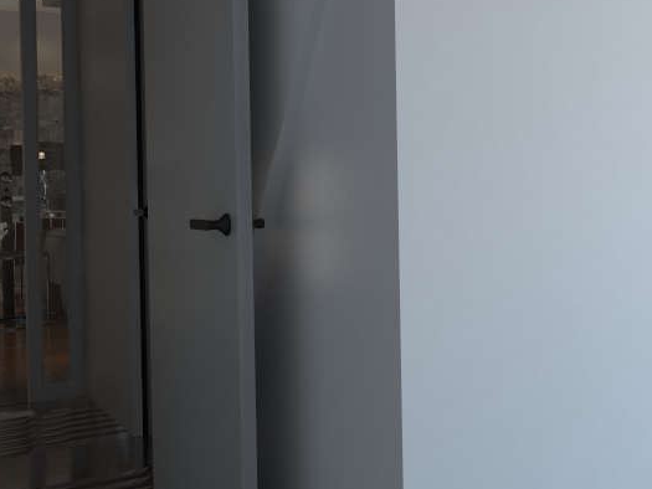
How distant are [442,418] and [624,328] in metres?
0.55

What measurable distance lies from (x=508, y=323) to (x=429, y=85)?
0.59 meters

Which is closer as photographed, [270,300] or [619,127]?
[619,127]

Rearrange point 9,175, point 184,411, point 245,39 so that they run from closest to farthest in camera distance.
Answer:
point 245,39
point 184,411
point 9,175

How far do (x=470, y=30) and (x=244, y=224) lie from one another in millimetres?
814

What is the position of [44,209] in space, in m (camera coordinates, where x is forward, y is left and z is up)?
(5.79, 1.40, 0.18)

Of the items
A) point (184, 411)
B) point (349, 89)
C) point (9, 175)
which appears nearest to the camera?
point (349, 89)

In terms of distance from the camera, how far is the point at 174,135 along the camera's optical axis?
134 inches

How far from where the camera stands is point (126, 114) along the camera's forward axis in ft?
15.9

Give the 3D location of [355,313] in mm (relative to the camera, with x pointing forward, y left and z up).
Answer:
(2642, -72, -165)

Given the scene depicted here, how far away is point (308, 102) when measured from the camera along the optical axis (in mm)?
2878

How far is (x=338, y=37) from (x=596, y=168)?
0.71 meters

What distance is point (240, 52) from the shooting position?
2.87 meters

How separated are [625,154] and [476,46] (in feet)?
1.63

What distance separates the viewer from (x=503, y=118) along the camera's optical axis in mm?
2501

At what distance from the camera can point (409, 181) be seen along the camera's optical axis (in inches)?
94.8

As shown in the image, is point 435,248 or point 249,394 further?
point 249,394

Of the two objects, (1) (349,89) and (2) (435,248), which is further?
(1) (349,89)

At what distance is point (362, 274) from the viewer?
260 centimetres

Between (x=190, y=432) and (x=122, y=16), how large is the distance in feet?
7.22

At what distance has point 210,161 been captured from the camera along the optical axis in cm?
308

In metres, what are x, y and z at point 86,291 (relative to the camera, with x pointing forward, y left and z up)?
(5.83, 1.20, -0.23)

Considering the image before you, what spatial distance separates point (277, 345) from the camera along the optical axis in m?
3.17
